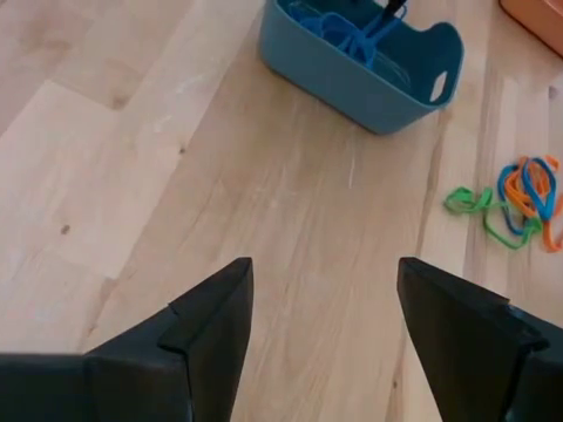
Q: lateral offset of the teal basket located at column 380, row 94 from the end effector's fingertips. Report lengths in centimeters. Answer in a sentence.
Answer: The lateral offset of the teal basket located at column 380, row 94 from the gripper fingertips is 5.2 cm to the right.
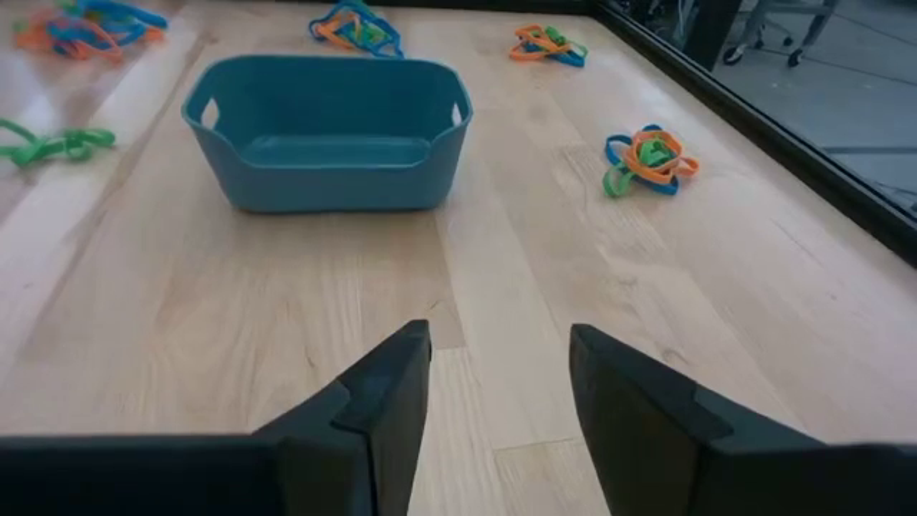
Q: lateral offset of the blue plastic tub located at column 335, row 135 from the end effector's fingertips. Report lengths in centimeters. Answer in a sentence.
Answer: The lateral offset of the blue plastic tub located at column 335, row 135 from the gripper fingertips is 10.1 cm to the left.
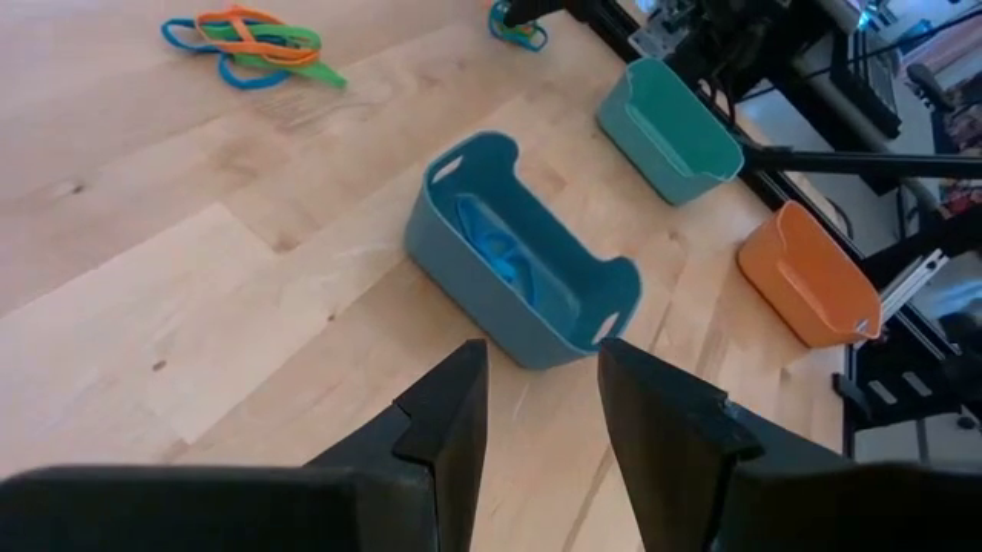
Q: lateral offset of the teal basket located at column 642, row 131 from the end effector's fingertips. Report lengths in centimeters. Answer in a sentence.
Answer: The lateral offset of the teal basket located at column 642, row 131 from the gripper fingertips is 13.6 cm to the right.
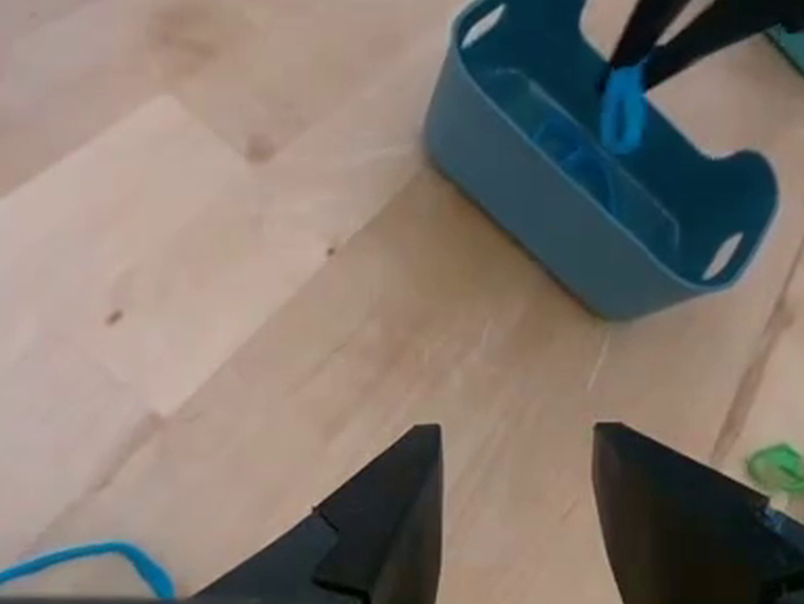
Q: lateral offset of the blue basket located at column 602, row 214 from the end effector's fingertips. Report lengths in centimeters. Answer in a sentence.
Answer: The lateral offset of the blue basket located at column 602, row 214 from the gripper fingertips is 4.7 cm to the right.
